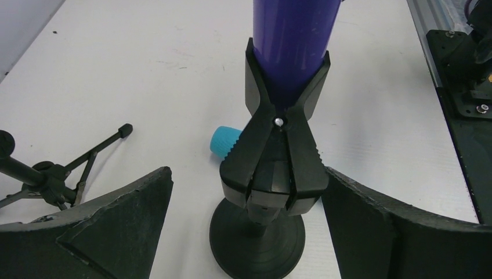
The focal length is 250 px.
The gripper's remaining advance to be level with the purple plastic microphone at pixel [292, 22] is 0.4 in.
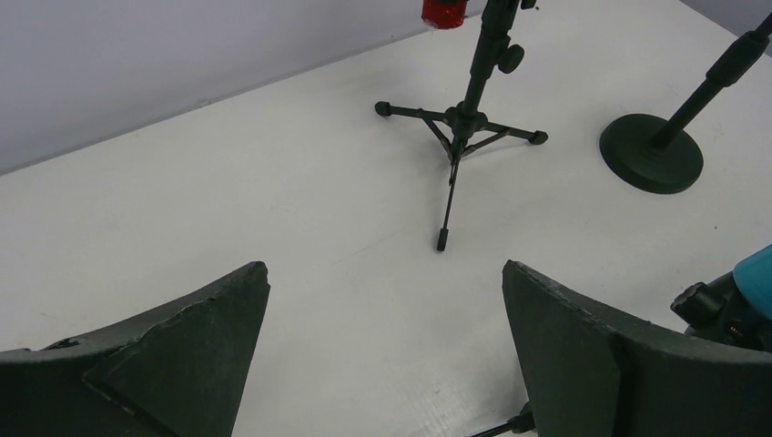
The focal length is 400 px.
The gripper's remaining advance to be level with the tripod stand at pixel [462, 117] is 9.0 in.
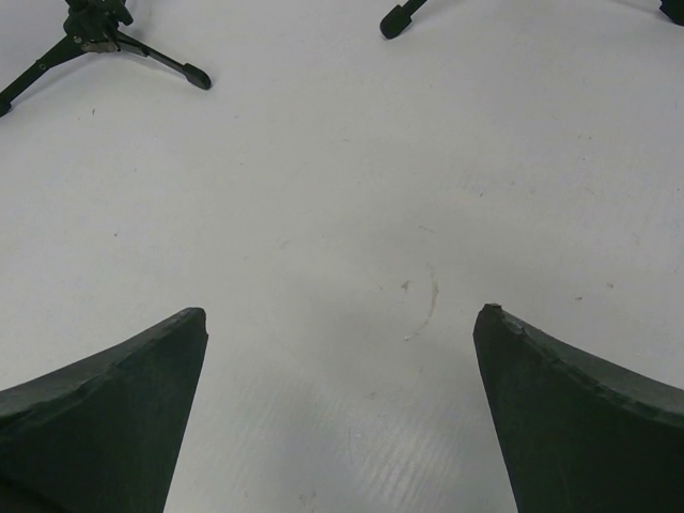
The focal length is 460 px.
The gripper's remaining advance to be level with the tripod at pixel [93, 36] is 11.9 in.
